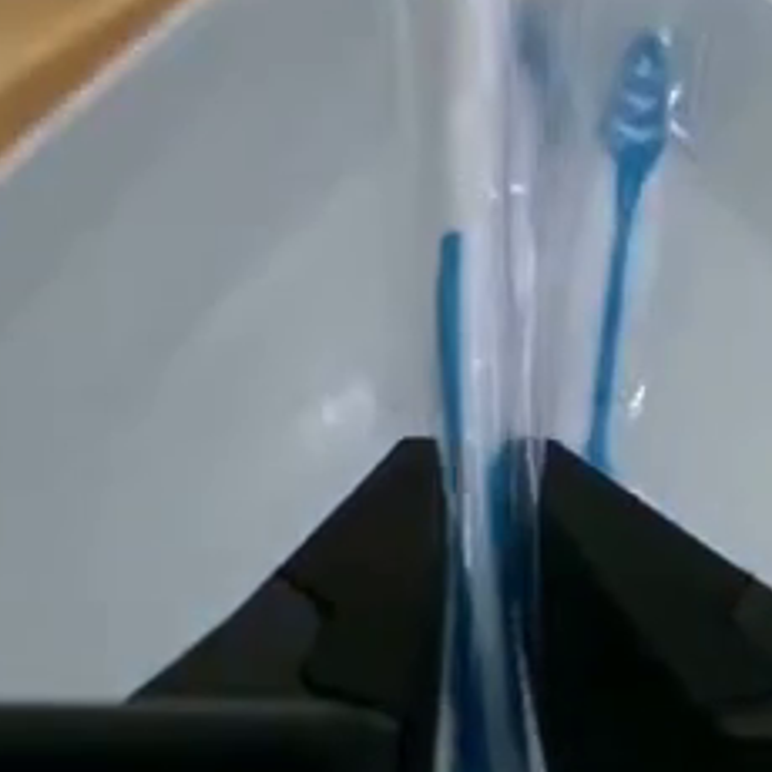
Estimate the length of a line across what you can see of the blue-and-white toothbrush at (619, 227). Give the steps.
True size ≈ 6.8 cm
Edges: (591, 397), (653, 30)
Apparent size = √((653 − 591)² + (397 − 30)²) = 372 px
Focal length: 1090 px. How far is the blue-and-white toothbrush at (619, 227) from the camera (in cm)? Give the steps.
Distance from the camera = focal length × true size ÷ apparent size = 1090 × 6.8 ÷ 372 = 19.9 cm
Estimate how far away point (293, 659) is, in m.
0.063
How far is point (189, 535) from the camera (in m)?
0.187
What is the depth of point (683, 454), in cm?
19.2
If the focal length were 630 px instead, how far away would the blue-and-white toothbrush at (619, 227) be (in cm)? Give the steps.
Distance from the camera = focal length × true size ÷ apparent size = 630 × 6.8 ÷ 372 = 11.5 cm
